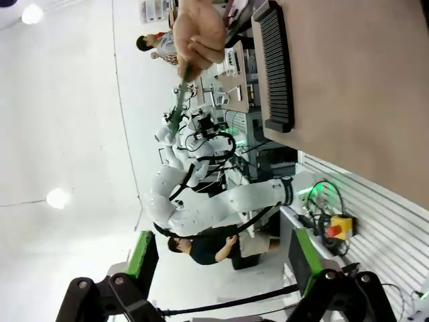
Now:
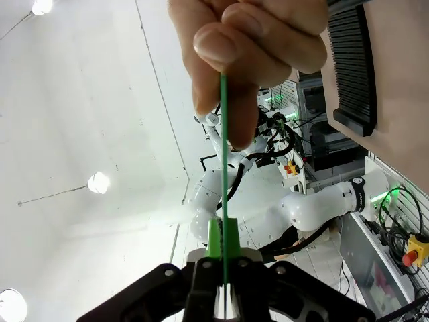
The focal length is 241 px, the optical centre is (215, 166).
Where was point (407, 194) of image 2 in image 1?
[330, 185]
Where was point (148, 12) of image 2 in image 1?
[122, 41]
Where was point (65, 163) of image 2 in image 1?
[24, 179]
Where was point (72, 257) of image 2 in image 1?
[23, 273]
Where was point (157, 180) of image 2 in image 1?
[111, 206]
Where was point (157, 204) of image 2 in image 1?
[110, 230]
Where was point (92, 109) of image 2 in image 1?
[56, 129]
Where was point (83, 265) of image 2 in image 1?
[34, 281]
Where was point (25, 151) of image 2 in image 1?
out of view
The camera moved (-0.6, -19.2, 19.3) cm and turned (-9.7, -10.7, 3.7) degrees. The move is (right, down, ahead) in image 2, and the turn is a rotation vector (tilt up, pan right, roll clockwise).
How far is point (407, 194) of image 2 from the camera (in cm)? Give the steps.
Same point in image 1: (330, 185)
Lens distortion: too large to triangulate
Depth ≈ 59.6 cm
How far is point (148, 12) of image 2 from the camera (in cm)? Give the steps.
Same point in image 1: (122, 41)
Lens distortion: too large to triangulate
Depth ≈ 424.4 cm
